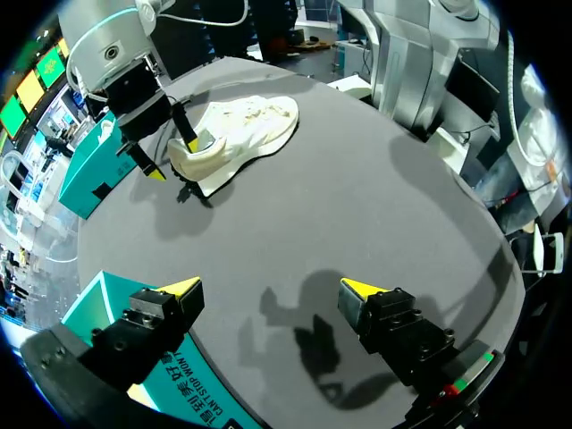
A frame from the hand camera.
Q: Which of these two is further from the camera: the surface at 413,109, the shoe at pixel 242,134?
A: surface at 413,109
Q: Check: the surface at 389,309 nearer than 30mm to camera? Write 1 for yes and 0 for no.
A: 0
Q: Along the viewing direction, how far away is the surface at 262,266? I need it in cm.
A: 26.8
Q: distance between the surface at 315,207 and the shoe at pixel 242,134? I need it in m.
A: 0.174
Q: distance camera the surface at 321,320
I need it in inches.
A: 8.7
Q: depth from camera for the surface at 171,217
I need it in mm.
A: 333
